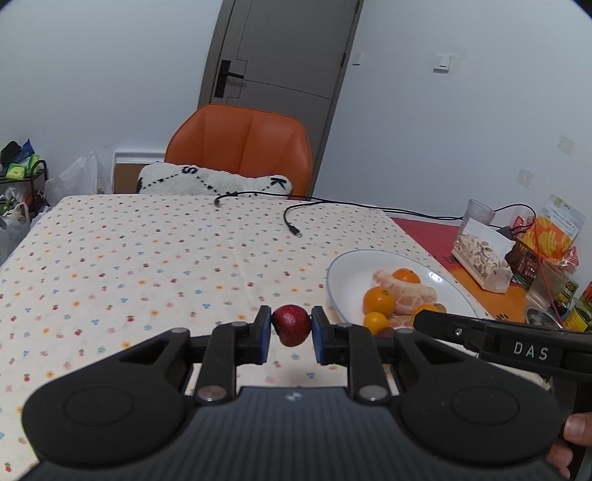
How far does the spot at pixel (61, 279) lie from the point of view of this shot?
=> 22.9cm
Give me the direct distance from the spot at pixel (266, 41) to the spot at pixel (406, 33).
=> 81.5cm
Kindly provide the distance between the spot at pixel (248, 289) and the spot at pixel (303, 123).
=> 163.9cm
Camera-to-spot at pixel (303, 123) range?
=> 169.1cm
